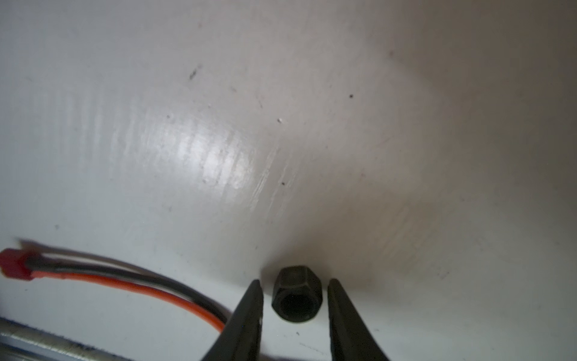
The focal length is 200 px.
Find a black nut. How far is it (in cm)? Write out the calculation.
Location: (297, 292)
Endpoints: (272, 294), (322, 294)
Span in the image = 322 - 272 = 50 px
Physical span ~ 2.2 cm
Depth = focal length * physical span / span in the image = 200 * 2.2 / 50 = 8.8 cm
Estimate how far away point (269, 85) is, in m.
0.07
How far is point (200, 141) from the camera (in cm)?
7.7
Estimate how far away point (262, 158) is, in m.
0.08
